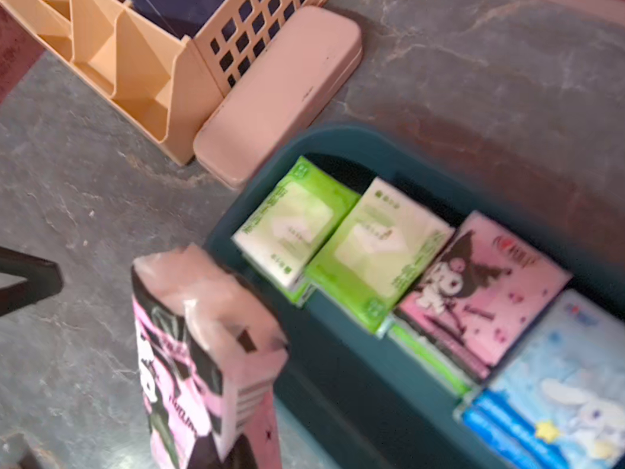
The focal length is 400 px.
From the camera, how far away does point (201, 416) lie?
0.088 metres

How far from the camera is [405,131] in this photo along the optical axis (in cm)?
34.3

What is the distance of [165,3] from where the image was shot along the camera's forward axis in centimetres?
31.9

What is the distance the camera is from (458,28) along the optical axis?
14.38 inches

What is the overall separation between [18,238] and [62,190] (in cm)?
6.8

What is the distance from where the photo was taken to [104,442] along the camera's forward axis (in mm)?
294

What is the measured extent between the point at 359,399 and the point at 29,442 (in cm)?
28.1

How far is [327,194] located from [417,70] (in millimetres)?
156

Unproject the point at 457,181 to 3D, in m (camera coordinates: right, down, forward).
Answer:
(0.079, -0.028, 0.254)

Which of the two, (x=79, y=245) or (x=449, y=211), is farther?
(x=79, y=245)

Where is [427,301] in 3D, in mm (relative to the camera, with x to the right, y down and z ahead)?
(60, 34, 242)

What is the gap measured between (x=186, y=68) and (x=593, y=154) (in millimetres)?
288

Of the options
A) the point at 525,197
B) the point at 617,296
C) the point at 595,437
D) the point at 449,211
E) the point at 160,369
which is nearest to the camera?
the point at 160,369

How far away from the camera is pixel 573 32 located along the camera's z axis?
349 millimetres

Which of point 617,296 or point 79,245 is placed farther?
point 79,245

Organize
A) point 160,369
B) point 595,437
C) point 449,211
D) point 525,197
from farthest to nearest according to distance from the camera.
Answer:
point 525,197
point 449,211
point 595,437
point 160,369

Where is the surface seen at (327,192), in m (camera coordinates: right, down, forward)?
(0.007, -0.026, 0.268)

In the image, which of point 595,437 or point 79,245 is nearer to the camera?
point 595,437

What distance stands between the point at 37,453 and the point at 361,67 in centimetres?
41.8

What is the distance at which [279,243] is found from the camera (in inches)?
10.36

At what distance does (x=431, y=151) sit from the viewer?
1.098 feet

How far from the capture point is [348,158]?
0.294 m

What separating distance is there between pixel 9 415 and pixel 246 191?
0.293 meters
